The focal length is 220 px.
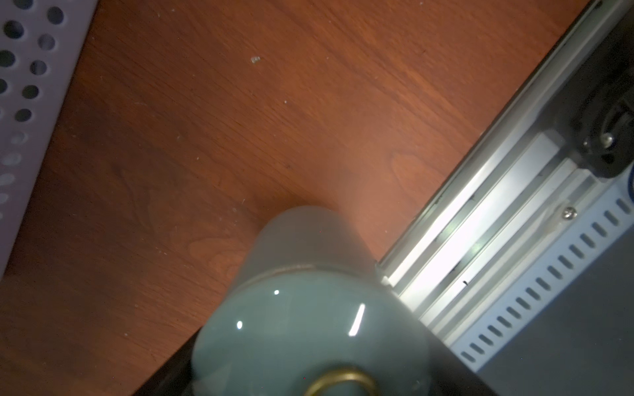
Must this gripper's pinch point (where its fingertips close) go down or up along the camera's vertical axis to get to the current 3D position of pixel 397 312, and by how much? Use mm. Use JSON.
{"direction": "up", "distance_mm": 18}

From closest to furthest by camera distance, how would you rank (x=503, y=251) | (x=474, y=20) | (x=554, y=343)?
(x=474, y=20) → (x=503, y=251) → (x=554, y=343)

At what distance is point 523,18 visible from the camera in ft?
0.476

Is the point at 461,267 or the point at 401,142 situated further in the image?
the point at 461,267

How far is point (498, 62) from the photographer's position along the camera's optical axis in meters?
0.152

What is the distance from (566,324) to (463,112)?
0.683 feet

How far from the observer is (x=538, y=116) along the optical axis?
160 millimetres

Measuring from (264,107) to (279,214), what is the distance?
7.4 cm

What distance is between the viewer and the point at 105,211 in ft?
0.574

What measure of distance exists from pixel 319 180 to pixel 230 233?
0.270ft

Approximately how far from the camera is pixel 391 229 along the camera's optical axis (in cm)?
18.1

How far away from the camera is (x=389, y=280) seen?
189 millimetres

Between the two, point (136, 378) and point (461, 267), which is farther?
point (136, 378)

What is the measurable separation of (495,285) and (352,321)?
19.6 centimetres

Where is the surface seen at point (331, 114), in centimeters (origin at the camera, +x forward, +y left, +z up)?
(15.9, -1.4, 5.9)

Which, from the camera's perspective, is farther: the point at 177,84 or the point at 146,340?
the point at 146,340

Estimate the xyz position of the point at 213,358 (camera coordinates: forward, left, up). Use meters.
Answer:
(0.067, 0.030, -0.044)

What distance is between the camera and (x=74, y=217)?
0.176 metres

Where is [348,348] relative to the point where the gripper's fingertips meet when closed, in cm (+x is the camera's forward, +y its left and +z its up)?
(-3.1, -1.0, 1.1)

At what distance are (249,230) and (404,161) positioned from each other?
0.429 feet

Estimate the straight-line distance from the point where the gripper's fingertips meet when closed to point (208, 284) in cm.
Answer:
13.1

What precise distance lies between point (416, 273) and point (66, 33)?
283mm

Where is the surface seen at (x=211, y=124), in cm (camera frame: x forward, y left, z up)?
(16.0, 7.2, 5.3)

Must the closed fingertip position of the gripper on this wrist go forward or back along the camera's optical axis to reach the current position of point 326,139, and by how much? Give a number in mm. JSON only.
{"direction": "forward", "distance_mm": 67}

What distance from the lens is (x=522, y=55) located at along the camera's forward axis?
0.494ft

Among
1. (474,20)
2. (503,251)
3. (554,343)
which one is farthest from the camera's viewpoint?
(554,343)

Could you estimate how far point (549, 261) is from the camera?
18.5 cm
